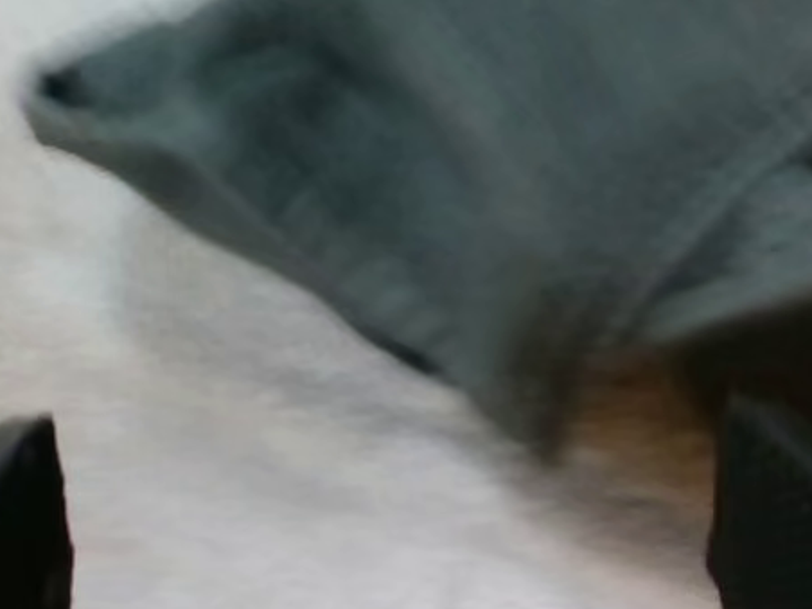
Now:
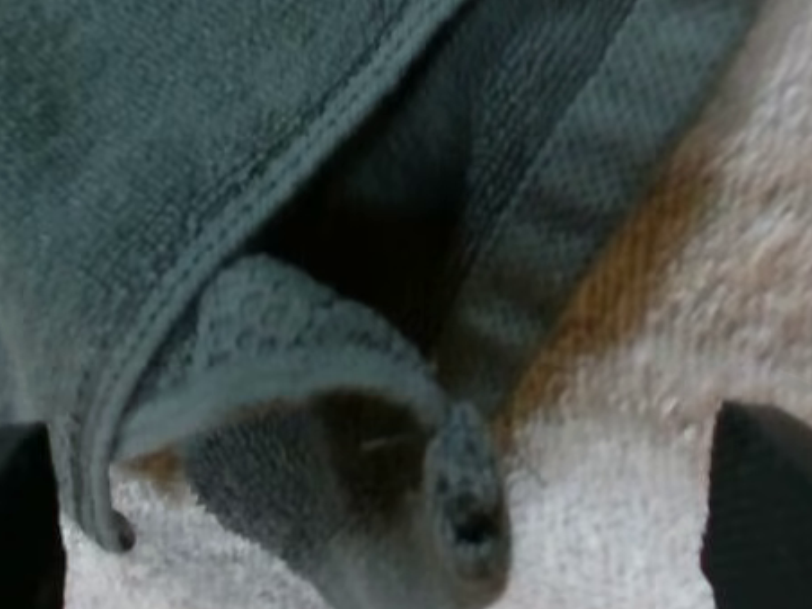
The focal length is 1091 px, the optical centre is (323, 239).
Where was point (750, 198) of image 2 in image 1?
out of view
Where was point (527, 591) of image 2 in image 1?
out of view
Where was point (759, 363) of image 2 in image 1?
out of view
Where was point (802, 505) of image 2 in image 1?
on the gripper
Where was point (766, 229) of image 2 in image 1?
out of view
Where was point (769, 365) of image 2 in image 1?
out of view
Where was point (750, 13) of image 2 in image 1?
out of view
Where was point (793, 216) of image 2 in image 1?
out of view
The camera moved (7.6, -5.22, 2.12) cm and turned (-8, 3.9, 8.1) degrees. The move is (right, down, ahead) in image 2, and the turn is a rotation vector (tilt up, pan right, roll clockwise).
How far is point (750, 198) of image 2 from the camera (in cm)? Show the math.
Match in image 1: out of view, so can't triangulate
Depth ≈ 17.9 cm
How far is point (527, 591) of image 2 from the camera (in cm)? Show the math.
Match in image 1: out of view, so can't triangulate
Depth ≈ 20.1 cm
